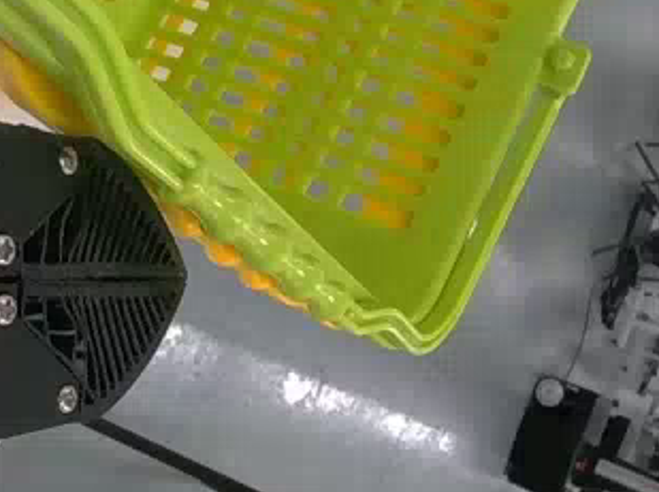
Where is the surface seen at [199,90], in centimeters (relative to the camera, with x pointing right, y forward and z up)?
(-5.4, 37.0, 6.6)

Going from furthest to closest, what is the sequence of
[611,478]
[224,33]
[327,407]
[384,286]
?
[611,478] > [327,407] > [224,33] > [384,286]

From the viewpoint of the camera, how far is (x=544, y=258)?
367.9 centimetres

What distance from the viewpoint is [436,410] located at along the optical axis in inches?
120.81

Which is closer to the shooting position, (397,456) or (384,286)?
(384,286)

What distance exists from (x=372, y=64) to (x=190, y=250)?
4.406 ft

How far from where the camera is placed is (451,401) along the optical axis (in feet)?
10.449

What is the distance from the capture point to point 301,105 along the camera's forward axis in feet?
1.156

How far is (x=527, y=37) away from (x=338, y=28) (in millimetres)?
80

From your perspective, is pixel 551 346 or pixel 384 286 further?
pixel 551 346

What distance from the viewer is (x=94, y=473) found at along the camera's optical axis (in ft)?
5.300

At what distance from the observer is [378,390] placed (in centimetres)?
258.6

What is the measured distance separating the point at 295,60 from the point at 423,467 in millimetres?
2946

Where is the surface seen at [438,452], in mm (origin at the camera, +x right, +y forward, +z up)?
(425, 3230, -809)

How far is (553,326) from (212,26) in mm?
3977

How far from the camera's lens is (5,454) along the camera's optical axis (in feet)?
4.657

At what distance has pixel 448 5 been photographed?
0.346 metres

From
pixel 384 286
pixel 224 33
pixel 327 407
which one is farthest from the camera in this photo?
pixel 327 407

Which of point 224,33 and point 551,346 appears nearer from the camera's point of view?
point 224,33

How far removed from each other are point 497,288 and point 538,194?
424 mm

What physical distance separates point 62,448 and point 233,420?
0.500m

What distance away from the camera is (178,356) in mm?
1722

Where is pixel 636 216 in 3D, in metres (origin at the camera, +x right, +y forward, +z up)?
(1.832, 4.858, 0.181)
